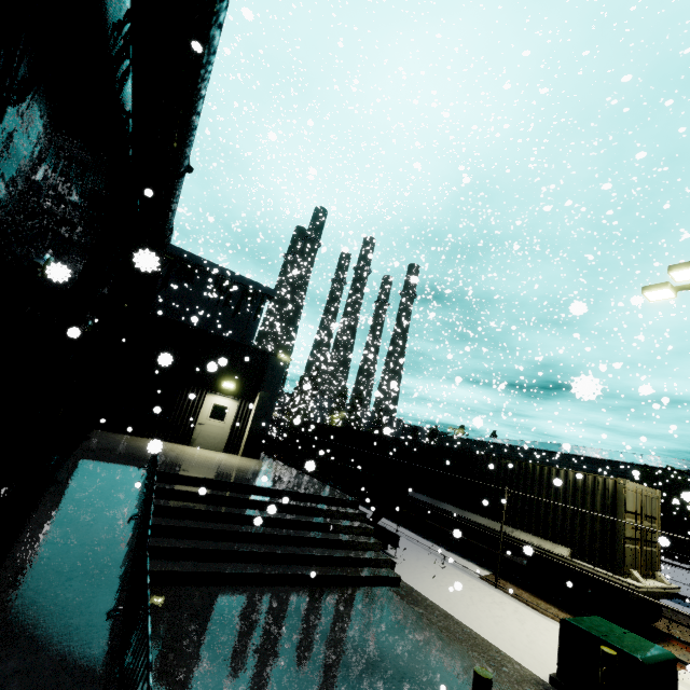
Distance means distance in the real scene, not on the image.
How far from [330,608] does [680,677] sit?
8192mm

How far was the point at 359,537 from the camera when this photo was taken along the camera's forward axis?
1026 cm

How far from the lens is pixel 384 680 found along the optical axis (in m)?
5.30

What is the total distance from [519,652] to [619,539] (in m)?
4.95

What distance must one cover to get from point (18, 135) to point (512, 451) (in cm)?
5292

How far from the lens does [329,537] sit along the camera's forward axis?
9492 mm

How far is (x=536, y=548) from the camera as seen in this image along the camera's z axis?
11.5 m

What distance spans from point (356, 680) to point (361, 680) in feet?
0.30

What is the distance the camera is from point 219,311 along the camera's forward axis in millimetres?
32250

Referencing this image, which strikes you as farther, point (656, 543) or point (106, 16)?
point (656, 543)

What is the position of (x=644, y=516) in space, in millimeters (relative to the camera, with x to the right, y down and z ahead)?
(9275, 5331, 10695)

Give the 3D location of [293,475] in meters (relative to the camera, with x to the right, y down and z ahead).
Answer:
(-2.07, 5.29, 13.92)

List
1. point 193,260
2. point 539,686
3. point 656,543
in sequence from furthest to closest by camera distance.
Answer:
point 193,260, point 656,543, point 539,686

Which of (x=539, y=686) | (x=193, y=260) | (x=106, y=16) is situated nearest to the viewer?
(x=106, y=16)

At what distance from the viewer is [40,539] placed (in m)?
5.30

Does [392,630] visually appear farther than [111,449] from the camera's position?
No

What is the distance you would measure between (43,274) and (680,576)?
3892cm

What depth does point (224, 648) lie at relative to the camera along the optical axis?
5145 mm

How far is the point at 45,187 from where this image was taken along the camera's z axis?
19.5ft

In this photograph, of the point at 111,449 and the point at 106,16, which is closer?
the point at 106,16

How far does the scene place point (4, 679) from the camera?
11.3 ft

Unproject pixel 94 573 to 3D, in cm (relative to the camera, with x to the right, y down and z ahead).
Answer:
(-367, 334, 505)

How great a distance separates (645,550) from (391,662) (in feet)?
31.6
